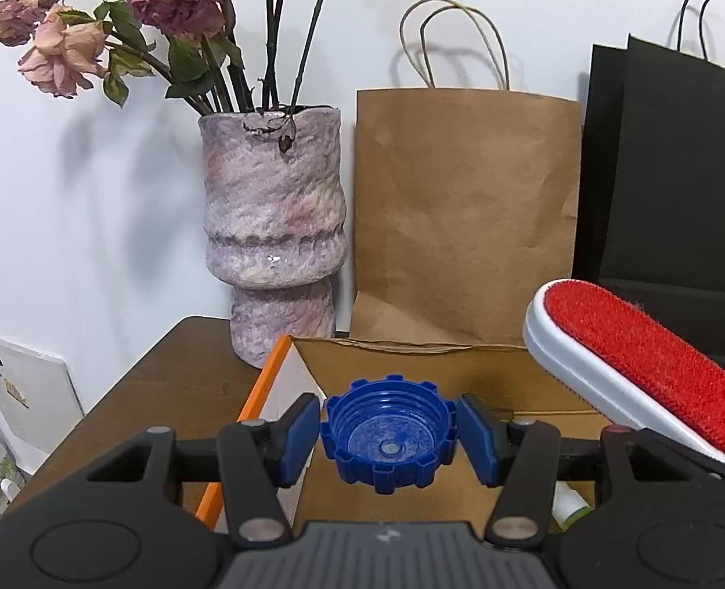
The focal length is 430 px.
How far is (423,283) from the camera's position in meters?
0.392

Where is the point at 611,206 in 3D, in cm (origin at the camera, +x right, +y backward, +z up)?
(19.1, -28.9, 6.9)

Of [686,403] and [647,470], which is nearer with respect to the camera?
[647,470]

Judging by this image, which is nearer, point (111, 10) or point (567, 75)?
point (111, 10)

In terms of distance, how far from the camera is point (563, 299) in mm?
177

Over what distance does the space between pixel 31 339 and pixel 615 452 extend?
92.4 cm

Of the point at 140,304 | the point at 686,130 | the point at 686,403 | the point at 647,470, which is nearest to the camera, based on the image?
the point at 647,470

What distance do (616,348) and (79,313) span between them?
2.373 ft

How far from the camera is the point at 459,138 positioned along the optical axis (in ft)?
1.130

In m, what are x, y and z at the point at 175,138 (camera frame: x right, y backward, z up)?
(-0.221, -0.452, 0.181)

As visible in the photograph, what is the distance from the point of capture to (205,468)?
0.311ft

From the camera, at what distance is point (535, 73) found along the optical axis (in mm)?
352

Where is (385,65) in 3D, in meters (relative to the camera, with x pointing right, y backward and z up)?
(0.020, -0.379, 0.222)

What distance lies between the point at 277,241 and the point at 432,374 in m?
0.164

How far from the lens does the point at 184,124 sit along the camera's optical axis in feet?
1.452

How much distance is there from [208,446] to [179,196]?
1.481 feet

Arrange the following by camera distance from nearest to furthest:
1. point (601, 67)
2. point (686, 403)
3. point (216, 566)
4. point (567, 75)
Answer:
point (216, 566)
point (686, 403)
point (601, 67)
point (567, 75)

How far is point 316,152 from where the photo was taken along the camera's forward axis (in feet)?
1.088

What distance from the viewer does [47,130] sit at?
47.9 cm

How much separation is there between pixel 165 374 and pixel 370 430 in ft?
1.032

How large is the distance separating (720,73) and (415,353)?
1.156 ft

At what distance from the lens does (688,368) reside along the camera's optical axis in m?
0.143

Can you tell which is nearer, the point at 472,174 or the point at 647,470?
the point at 647,470
